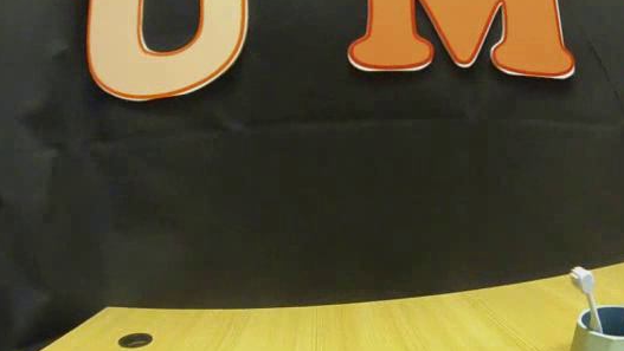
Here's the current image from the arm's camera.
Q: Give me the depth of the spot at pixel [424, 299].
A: 0.55 m
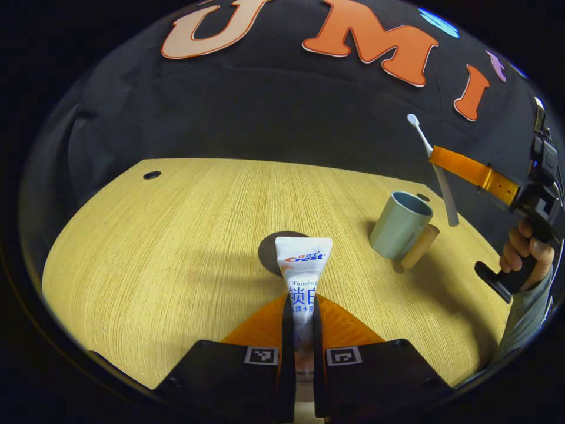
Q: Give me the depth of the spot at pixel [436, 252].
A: 0.28 m
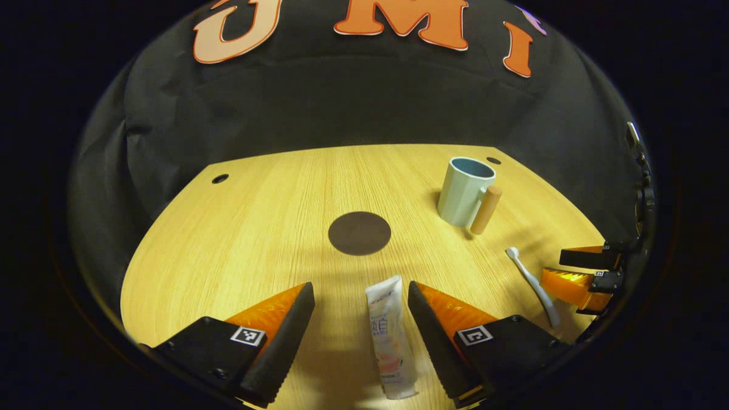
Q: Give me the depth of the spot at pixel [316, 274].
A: 0.21 m
